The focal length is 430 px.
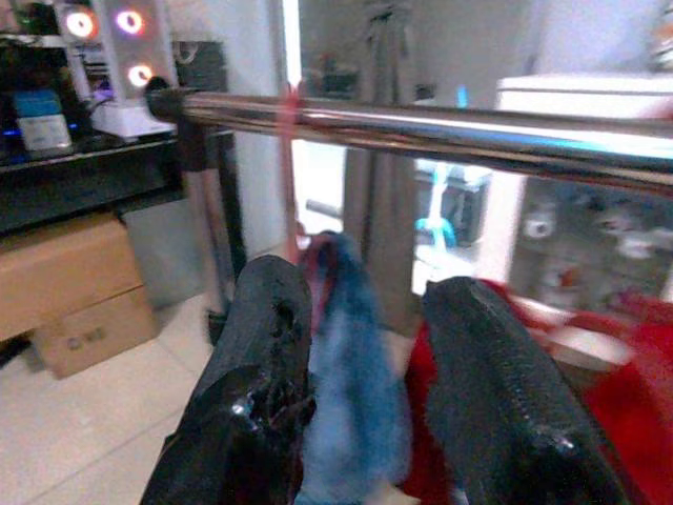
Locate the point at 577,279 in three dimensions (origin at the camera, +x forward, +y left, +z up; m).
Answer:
(0.804, -0.454, -0.059)

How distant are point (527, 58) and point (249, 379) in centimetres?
110.4

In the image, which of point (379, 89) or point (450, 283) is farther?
point (379, 89)

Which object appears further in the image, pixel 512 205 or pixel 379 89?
pixel 379 89

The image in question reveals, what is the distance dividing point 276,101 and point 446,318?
0.572 feet

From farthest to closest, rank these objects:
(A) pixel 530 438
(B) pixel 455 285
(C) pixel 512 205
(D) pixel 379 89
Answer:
1. (D) pixel 379 89
2. (C) pixel 512 205
3. (B) pixel 455 285
4. (A) pixel 530 438

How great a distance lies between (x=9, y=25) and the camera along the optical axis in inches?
44.75

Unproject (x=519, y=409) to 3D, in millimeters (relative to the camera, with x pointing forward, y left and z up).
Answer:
(61, -26, -23)

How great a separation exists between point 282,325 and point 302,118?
0.534 ft

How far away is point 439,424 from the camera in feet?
0.28

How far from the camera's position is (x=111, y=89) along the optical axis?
4.013 feet

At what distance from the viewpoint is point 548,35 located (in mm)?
922

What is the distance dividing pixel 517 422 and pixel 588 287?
2.831ft

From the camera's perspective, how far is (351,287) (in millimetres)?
353

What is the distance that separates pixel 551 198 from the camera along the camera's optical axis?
0.78 metres

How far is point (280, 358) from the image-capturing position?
6.8cm

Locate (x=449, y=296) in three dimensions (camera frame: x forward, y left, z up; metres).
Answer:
(0.089, -0.023, -0.010)

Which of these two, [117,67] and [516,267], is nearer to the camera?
[516,267]

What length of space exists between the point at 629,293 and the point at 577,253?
0.351 feet

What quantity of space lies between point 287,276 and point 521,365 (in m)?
0.04

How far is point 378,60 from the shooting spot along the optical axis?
110.6cm

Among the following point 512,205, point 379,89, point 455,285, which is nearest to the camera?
point 455,285

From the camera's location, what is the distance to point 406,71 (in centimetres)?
108.5
